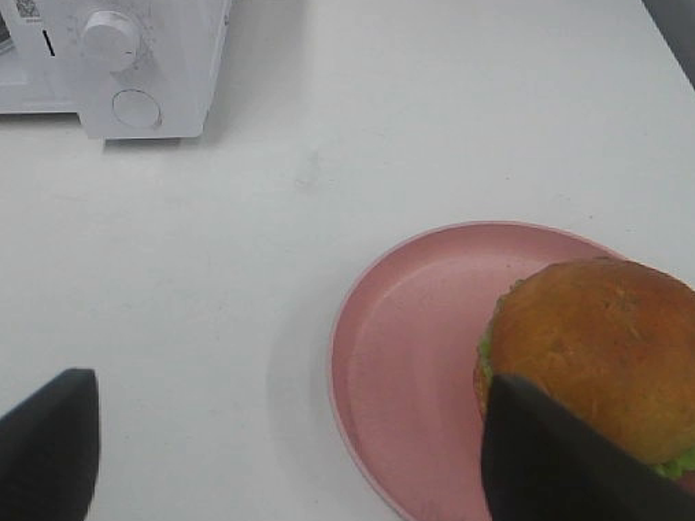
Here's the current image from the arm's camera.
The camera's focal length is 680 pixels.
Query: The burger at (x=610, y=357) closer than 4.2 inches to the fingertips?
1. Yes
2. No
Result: 2
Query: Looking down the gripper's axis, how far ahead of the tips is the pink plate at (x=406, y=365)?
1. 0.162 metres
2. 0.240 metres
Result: 2
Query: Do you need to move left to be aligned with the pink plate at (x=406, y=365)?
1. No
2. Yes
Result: 1
